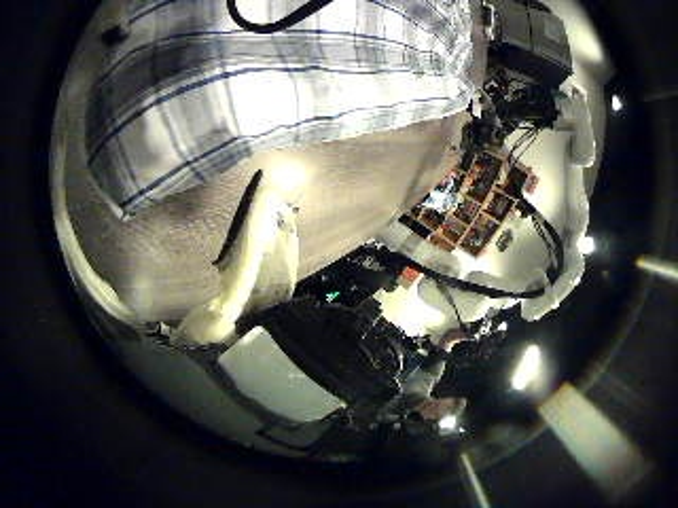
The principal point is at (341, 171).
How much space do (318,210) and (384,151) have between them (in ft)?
0.39

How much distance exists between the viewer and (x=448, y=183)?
5.144ft

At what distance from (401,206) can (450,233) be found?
8.481 feet

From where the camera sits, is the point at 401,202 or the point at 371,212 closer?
the point at 371,212

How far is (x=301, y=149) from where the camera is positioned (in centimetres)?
13.3

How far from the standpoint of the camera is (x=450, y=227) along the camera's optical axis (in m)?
2.24

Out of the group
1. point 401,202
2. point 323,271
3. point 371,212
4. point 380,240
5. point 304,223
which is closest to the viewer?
point 304,223

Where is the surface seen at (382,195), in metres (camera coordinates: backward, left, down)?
(-0.274, -0.072, 0.043)

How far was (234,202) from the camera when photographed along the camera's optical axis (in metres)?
0.11

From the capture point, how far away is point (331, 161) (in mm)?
162

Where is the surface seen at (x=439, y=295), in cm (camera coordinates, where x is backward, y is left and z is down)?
(-28.1, -23.6, 29.8)

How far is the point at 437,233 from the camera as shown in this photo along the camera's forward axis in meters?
2.20

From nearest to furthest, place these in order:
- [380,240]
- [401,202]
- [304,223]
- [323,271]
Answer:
[304,223] → [401,202] → [323,271] → [380,240]

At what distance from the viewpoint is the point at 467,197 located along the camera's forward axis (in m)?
1.83

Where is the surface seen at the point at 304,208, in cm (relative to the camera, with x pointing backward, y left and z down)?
(-16.6, 4.0, 3.9)

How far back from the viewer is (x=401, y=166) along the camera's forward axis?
0.895ft

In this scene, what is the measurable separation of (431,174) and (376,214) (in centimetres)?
25.5

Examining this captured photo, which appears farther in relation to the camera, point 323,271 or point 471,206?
point 471,206

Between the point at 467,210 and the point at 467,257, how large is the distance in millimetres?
715

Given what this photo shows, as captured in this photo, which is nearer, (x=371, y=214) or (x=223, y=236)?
(x=223, y=236)

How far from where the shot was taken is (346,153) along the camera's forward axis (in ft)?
0.56

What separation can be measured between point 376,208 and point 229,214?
229 millimetres

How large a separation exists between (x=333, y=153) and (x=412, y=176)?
0.781 feet
